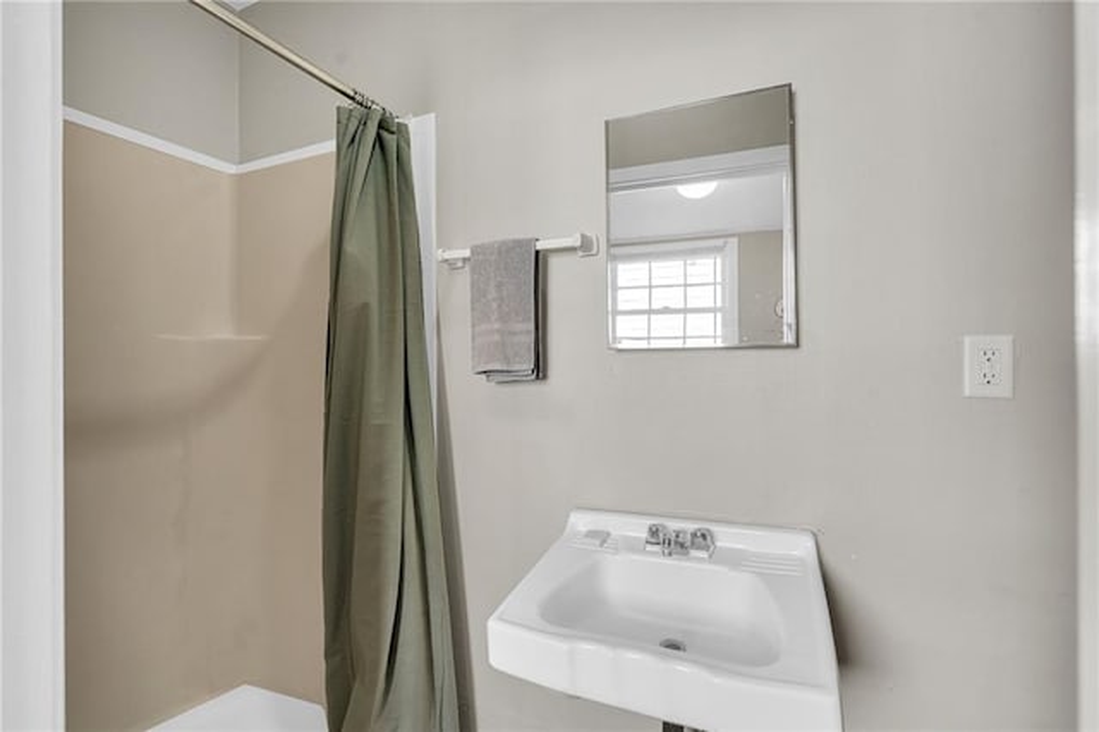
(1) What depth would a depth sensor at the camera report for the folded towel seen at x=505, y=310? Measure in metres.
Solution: approximately 1.47 metres
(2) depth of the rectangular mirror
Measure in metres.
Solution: approximately 1.35 metres
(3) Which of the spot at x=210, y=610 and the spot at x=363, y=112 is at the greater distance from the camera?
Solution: the spot at x=210, y=610
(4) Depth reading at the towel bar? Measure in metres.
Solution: approximately 1.45 metres
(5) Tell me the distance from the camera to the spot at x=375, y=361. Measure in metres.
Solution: approximately 1.43 metres
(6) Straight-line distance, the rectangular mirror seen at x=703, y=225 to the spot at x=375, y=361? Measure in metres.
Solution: approximately 0.74 metres
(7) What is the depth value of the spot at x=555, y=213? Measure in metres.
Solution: approximately 1.49 metres
